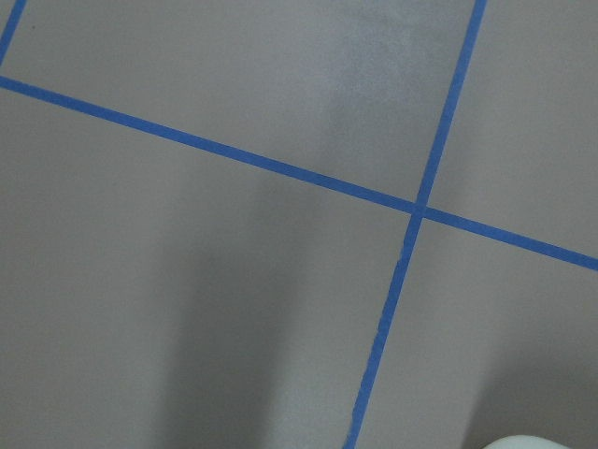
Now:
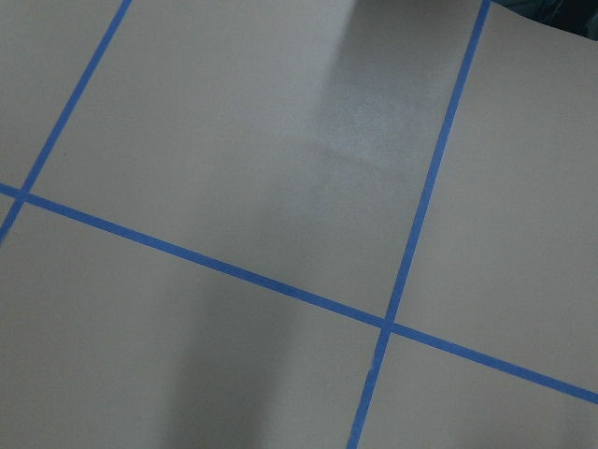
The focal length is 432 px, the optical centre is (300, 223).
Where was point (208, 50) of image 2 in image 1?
out of view
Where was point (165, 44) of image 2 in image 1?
out of view
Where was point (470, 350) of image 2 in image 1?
[517, 235]
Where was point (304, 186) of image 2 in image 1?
[316, 51]
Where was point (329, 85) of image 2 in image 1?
out of view
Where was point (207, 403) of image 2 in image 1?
[216, 301]
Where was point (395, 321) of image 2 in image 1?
[428, 205]
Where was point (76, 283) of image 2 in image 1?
[59, 175]
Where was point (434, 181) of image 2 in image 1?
[476, 38]
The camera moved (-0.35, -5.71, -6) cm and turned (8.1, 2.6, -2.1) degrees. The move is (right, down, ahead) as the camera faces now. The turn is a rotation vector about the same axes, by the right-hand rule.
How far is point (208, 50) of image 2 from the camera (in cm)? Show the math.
In image 1: out of view, so can't triangulate
Depth by eye ≈ 49.2 cm
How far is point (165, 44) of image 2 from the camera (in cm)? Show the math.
In image 1: out of view, so can't triangulate
Depth by eye ≈ 49.2 cm
